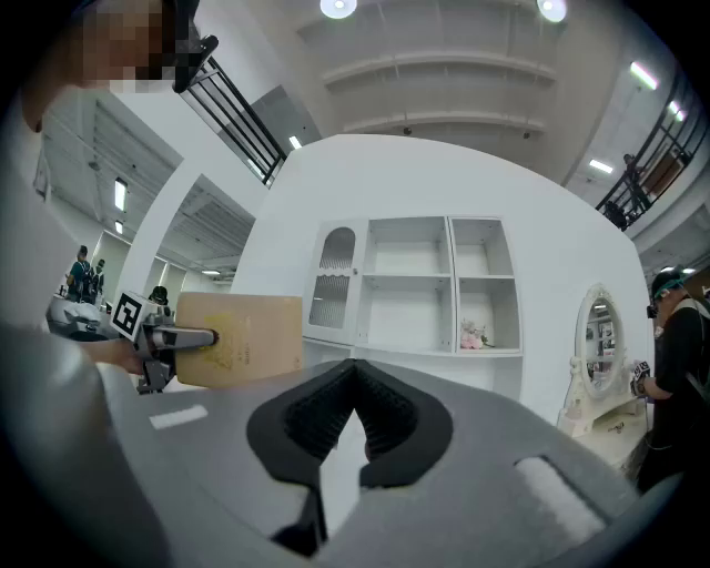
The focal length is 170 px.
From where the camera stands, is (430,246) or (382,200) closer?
(430,246)

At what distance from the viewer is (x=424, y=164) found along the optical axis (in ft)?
3.85

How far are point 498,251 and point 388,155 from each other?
1.27 m

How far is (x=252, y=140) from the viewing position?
1.57m

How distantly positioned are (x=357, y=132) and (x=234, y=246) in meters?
3.90

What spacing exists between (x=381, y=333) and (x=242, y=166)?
2.11m

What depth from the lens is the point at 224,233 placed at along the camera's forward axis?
2.19 meters

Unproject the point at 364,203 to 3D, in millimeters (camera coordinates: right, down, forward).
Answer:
(63, -580, 1198)

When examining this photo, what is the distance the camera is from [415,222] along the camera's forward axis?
2.651 ft

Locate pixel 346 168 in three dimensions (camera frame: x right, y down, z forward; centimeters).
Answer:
(-9.0, -108.4, 143.9)

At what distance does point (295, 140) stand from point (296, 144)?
13.7cm

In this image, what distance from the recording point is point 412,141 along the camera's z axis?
1.33 m

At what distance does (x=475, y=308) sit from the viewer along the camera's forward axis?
76.0 cm

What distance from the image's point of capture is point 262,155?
1.77 metres

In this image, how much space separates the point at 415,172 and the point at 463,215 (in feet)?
2.39

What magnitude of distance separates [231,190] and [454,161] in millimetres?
2095

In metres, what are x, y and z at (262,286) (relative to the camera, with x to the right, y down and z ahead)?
(-0.758, 0.051, 1.255)

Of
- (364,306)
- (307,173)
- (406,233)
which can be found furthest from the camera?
(307,173)

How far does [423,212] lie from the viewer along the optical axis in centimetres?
102.2

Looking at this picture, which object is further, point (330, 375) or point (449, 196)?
point (449, 196)

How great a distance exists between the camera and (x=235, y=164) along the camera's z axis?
4.355 feet

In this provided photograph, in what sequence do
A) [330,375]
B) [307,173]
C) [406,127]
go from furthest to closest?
[406,127] > [307,173] > [330,375]

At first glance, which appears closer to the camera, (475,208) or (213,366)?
(213,366)
